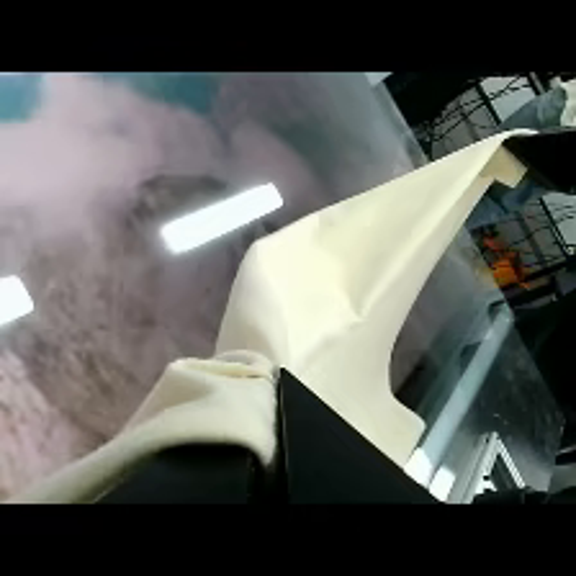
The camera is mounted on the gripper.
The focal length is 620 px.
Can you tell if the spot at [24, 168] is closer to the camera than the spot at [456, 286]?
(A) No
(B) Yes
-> B
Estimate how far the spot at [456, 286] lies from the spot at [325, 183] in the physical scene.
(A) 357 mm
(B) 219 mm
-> A
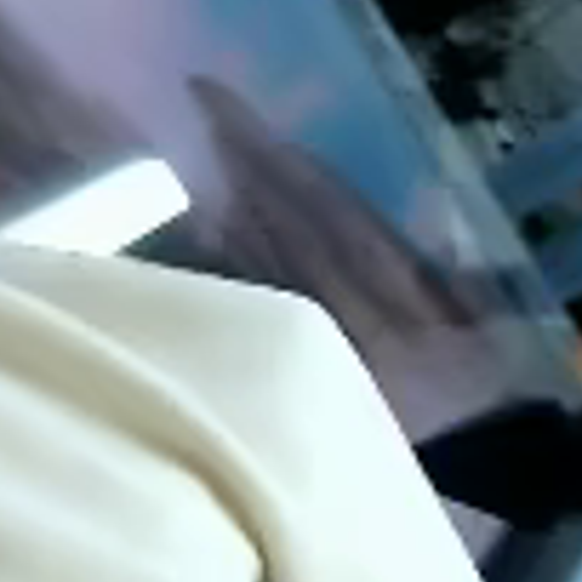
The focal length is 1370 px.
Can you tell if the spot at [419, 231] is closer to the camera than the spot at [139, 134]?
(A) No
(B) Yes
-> A
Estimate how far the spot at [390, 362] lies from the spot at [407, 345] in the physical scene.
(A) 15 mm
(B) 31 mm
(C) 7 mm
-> B
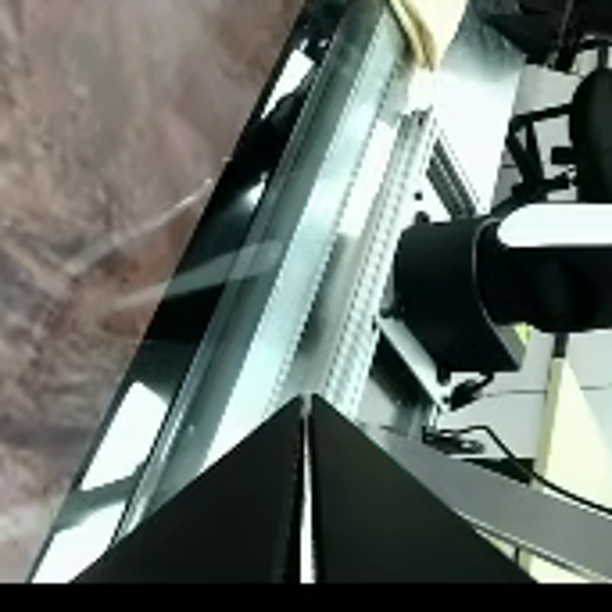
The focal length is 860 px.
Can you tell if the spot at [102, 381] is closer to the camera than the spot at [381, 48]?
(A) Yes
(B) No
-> A
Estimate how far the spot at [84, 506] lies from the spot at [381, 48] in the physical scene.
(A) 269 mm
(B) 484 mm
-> B
